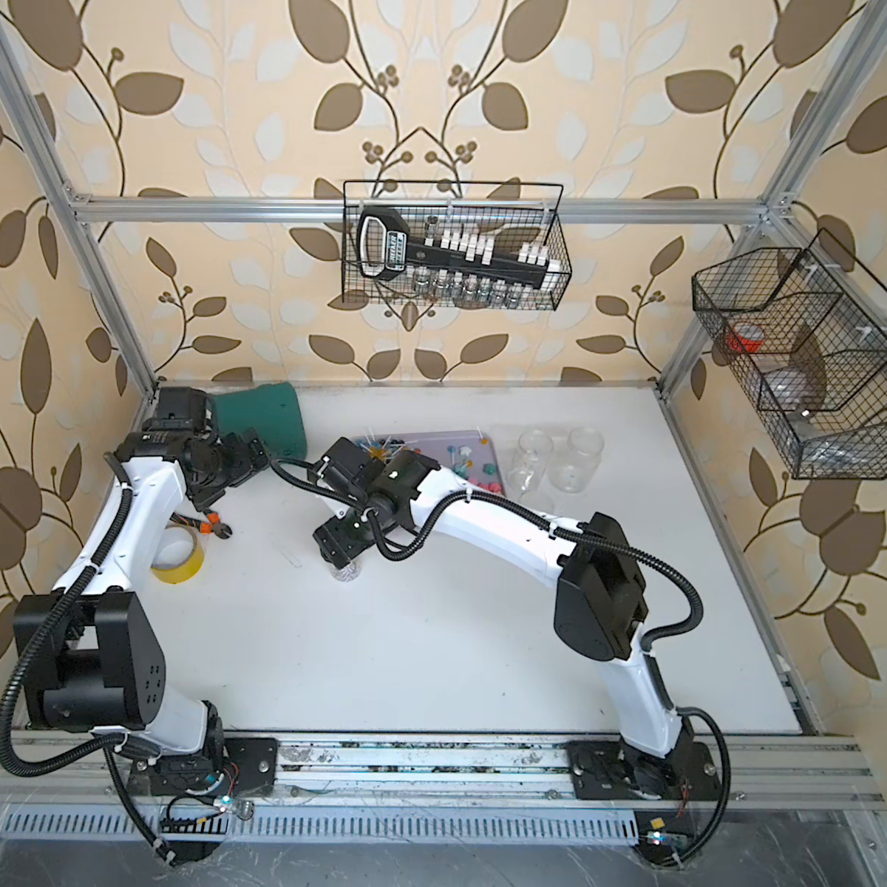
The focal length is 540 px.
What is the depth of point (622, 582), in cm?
54.6
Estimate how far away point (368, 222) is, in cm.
84.8
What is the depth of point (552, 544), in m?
0.53
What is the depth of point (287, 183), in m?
0.92
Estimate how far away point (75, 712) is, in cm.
44.4
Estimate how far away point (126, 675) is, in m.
0.44
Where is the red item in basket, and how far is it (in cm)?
(748, 340), 82.5 cm
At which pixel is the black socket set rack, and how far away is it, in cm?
(450, 267), 87.1 cm
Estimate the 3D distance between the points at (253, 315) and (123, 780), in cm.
82.0
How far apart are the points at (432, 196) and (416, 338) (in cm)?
30.8
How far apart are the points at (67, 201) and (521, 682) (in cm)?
107.6
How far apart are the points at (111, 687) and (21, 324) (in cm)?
64.9
